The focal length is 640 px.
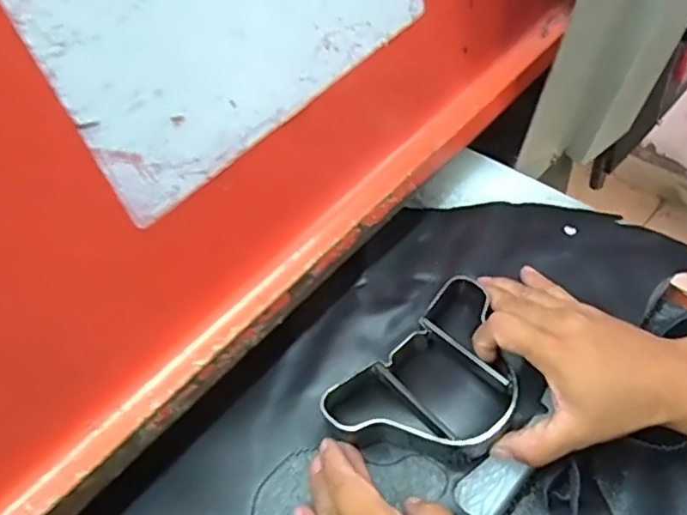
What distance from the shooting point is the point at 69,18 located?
0.265 metres

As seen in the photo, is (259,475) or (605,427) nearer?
(605,427)

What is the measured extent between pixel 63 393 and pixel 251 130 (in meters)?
0.193

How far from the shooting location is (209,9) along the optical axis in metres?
0.314

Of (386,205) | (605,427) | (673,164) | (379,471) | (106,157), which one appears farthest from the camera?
(673,164)

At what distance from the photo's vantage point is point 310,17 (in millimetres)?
366

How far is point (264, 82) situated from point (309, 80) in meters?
0.037

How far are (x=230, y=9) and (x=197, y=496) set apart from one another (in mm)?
299

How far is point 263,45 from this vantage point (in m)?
0.349

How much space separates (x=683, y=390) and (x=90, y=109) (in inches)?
14.01

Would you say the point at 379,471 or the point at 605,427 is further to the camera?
the point at 379,471

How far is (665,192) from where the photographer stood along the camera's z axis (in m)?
1.880

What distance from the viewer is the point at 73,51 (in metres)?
0.273

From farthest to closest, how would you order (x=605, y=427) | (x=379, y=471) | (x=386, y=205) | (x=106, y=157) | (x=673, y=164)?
(x=673, y=164)
(x=386, y=205)
(x=379, y=471)
(x=605, y=427)
(x=106, y=157)

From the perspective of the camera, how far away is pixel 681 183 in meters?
1.824

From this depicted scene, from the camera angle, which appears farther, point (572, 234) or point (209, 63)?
point (572, 234)

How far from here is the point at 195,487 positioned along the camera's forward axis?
0.421 metres

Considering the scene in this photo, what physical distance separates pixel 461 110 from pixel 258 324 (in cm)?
25.2

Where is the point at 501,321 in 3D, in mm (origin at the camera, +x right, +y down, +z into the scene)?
(102, 41, 408)

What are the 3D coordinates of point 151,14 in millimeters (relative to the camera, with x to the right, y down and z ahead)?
(-86, -109, 291)

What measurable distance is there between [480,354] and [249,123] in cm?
21.1

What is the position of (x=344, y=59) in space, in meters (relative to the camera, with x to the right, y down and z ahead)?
(0.001, -0.125, 0.403)

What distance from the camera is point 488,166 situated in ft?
1.906
